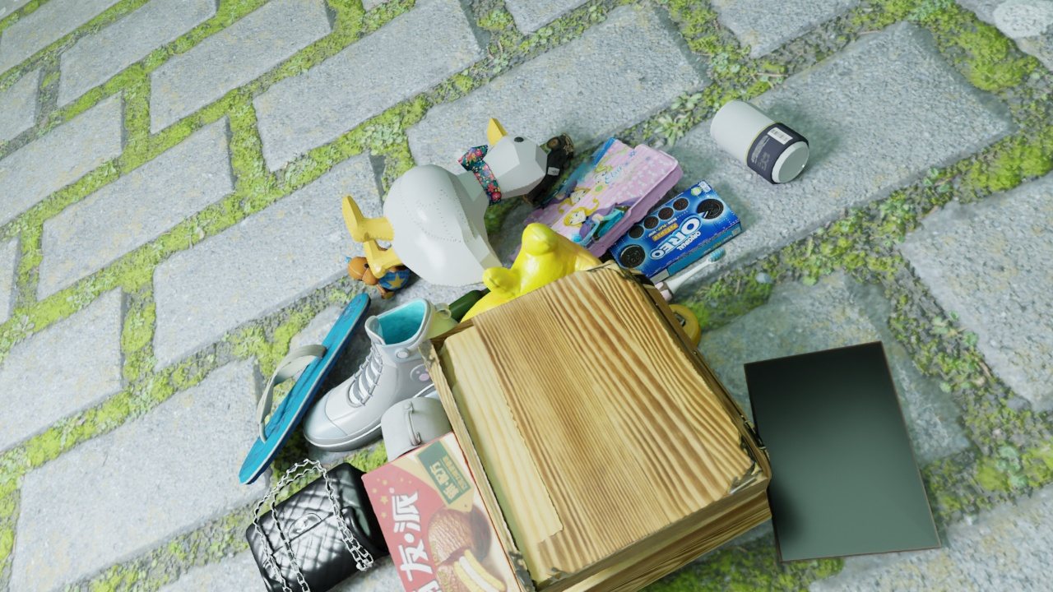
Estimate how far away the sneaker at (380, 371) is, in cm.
91.9
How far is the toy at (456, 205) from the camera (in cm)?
95.5
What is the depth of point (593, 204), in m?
0.967
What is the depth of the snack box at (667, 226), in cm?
93.0
